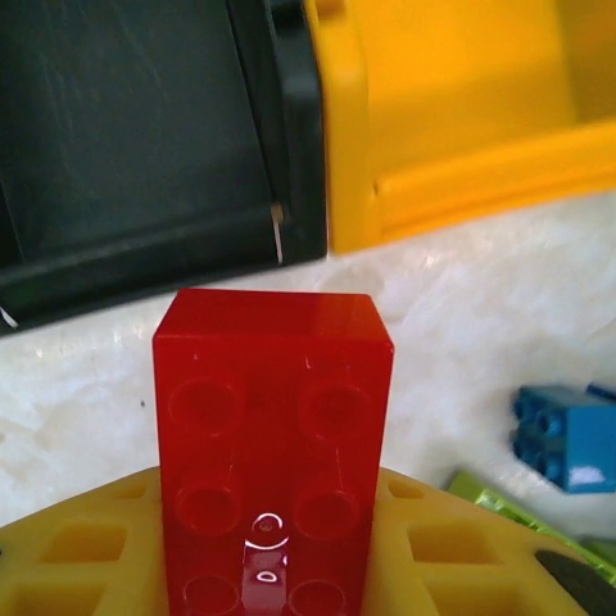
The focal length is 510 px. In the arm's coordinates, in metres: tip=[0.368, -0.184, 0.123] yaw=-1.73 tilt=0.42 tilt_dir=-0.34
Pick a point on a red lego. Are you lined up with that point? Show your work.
Red lego: pixel (272, 436)
Going straight down, the gripper lands at: (265, 496)
Offset right in the image ~ -0.001 m
Offset up in the image ~ 0.018 m
Image right, in the arm's axes = (cos(yaw), sin(yaw)) = (cos(-1.73), sin(-1.73)) = (-0.159, -0.987)
Image up, in the arm's axes = (-sin(yaw), cos(yaw)) = (0.987, -0.159)
Move = offset right * image right + offset up * image up = -0.001 * (-0.159, -0.987) + 0.018 * (0.987, -0.159) = (0.018, -0.002) m
Target = tip + move = (0.368, -0.184) + (0.018, -0.002) = (0.386, -0.186) m
Length of the move = sqrt(0.018**2 + (-0.002)**2) = 0.018 m
Lined up (within 0.02 m)? 0.018 < 0.02, so yes
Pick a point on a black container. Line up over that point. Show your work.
Black container: pixel (114, 155)
Going straight down, the gripper lands at: (265, 496)
Offset right in the image ~ -0.049 m
Offset up in the image ~ 0.088 m
Image right, in the arm's axes = (cos(yaw), sin(yaw)) = (cos(-1.73), sin(-1.73)) = (-0.159, -0.987)
Image up, in the arm's axes = (-sin(yaw), cos(yaw)) = (0.987, -0.159)
Move = offset right * image right + offset up * image up = -0.049 * (-0.159, -0.987) + 0.088 * (0.987, -0.159) = (0.095, 0.034) m
Target = tip + move = (0.368, -0.184) + (0.095, 0.034) = (0.463, -0.150) m
Length of the move = sqrt(0.095**2 + 0.034**2) = 0.101 m
Lined up already (within 0.02 m)? 0.101 >= 0.02, so no
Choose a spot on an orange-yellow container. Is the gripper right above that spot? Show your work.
Orange-yellow container: pixel (463, 116)
Going straight down, the gripper lands at: (265, 496)
Offset right in the image ~ 0.082 m
Offset up in the image ~ 0.104 m
Image right, in the arm's axes = (cos(yaw), sin(yaw)) = (cos(-1.73), sin(-1.73)) = (-0.159, -0.987)
Image up, in the arm's axes = (-sin(yaw), cos(yaw)) = (0.987, -0.159)
Move = offset right * image right + offset up * image up = 0.082 * (-0.159, -0.987) + 0.104 * (0.987, -0.159) = (0.090, -0.097) m
Target = tip + move = (0.368, -0.184) + (0.090, -0.097) = (0.458, -0.281) m
Length of the move = sqrt(0.090**2 + (-0.097)**2) = 0.132 m
Lined up (within 0.02 m)? 0.132 >= 0.02, so no
